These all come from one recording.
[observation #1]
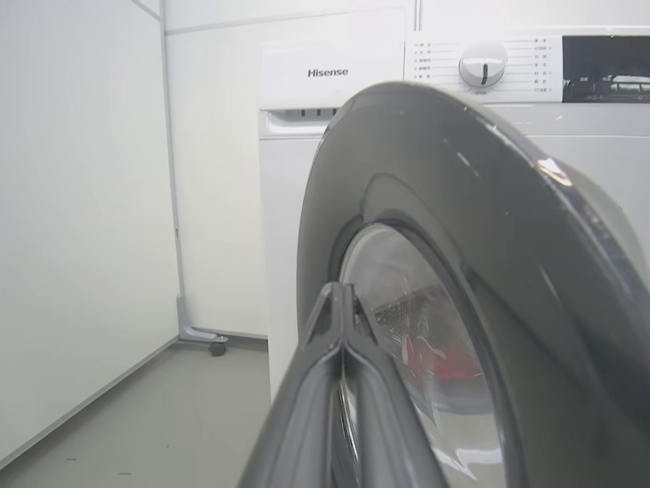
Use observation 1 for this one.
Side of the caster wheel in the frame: left.
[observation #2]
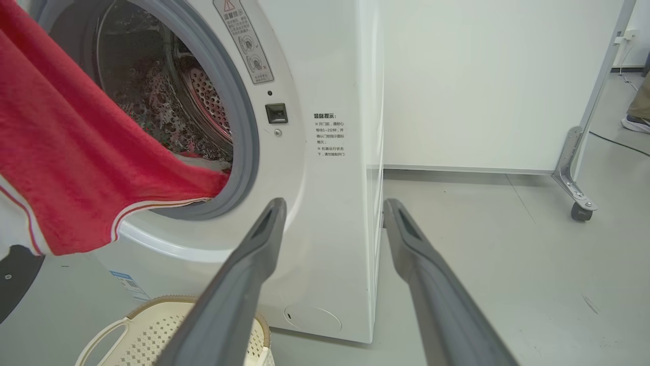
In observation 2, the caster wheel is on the right.
